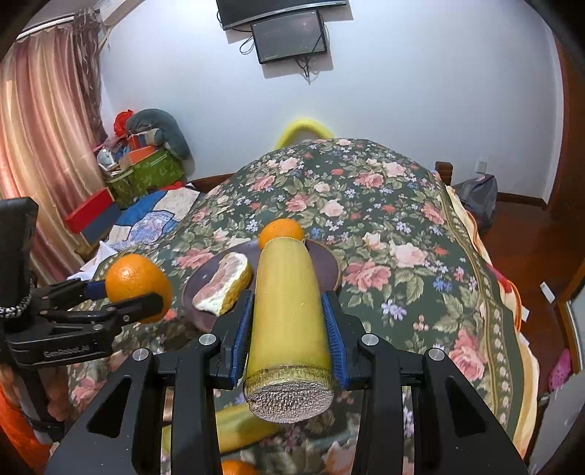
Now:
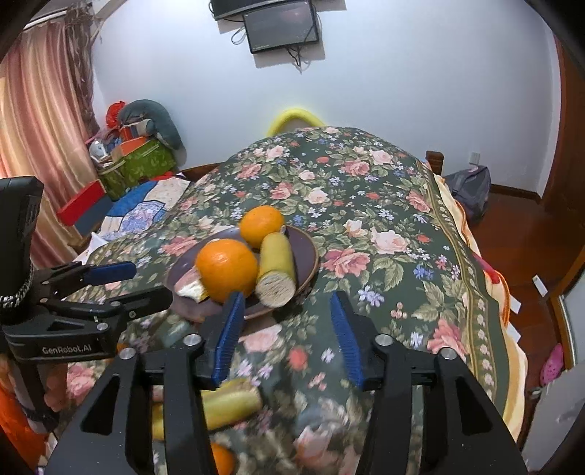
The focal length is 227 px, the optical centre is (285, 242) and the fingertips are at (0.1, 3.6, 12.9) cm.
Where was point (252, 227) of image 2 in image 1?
[272, 240]
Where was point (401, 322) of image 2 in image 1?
[423, 335]
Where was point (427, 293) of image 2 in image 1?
[447, 305]
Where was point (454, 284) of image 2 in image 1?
[472, 295]
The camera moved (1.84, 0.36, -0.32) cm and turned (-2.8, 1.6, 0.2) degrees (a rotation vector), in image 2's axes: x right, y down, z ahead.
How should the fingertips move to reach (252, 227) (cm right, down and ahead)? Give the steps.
Same point in image 1: (272, 240)
Lens distortion: small
Corrected for the turn = (272, 240) rotated by (2.8, -1.6, -0.2) degrees = (266, 229)
Disparity in x = 266 - 252 = 14 px
Pixels from centre = 266 - 285 = -19 px
Depth = (focal length · move right - pixels from centre · move ahead) / disparity = (227 · 1.84 - (-19) · (-0.32)) / 14 = (417.68 - 6.08) / 14 = 411.6 / 14 = 29.4 cm
Right of the camera = (x - centre x) · depth / focal length = (252 - 285) · 29.4 / 227 = -4.3 cm
Down from the camera = (y - centre y) · depth / focal length = (227 - 242) · 29.4 / 227 = -1.9 cm
From the fingertips = (right, down, depth) - fingertips = (-4.3, -1.9, 29.4) - (0.1, 3.6, 12.9) = (-4.4, -5.5, 16.5) cm
Would the fingertips close on that exact spot? no
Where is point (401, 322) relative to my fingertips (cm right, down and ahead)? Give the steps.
Same point in image 1: (423, 335)
Lens distortion: too large to triangulate
Estimated depth ≈ 19.7 cm
Right of the camera ≈ 11.6 cm
Down from the camera ≈ 8.1 cm
From the fingertips = (right, down, depth) - fingertips = (11.6, 8.1, 19.7) - (0.1, 3.6, 12.9) = (11.5, 4.5, 6.8) cm
Would the fingertips close on that exact spot? no
